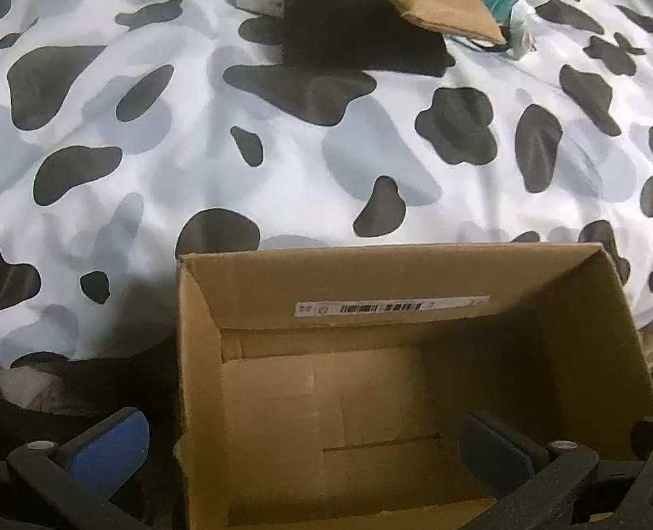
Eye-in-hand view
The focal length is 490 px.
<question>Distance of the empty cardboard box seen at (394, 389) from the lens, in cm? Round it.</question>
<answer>38</answer>
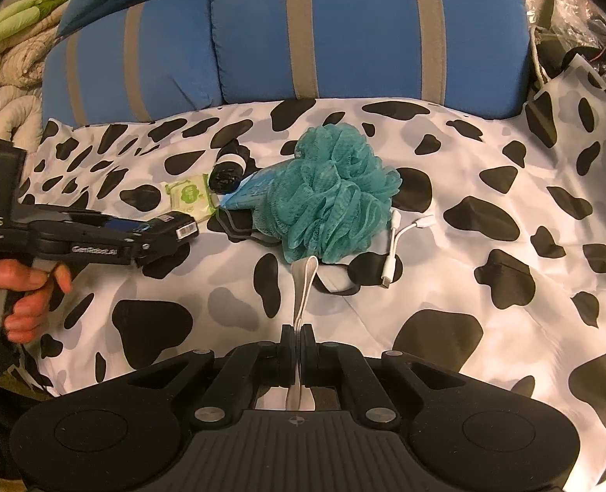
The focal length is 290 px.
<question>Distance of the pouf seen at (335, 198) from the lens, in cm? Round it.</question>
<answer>21</answer>
